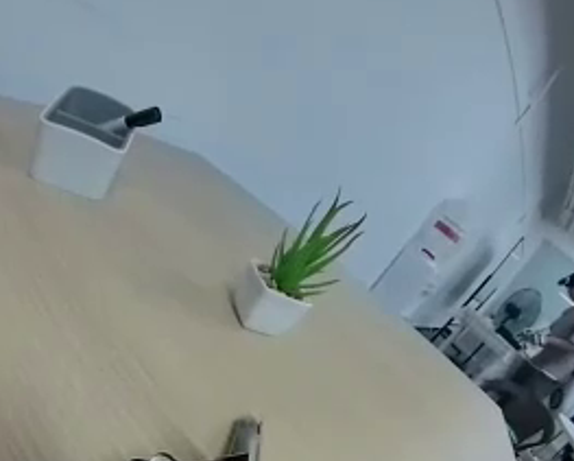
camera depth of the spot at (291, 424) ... 20.0 cm
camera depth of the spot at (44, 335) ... 14.8 cm
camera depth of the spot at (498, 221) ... 356.9 cm
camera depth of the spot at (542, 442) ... 155.8 cm
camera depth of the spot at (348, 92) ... 127.7 cm
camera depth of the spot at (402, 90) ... 145.3 cm
